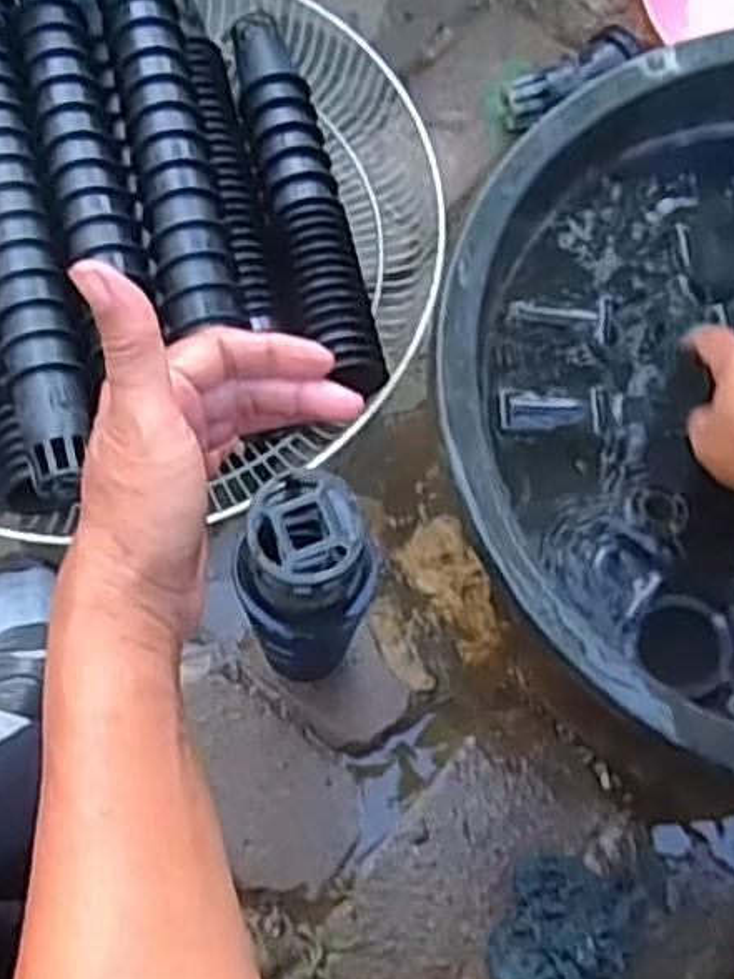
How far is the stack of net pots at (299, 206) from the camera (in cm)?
66.8
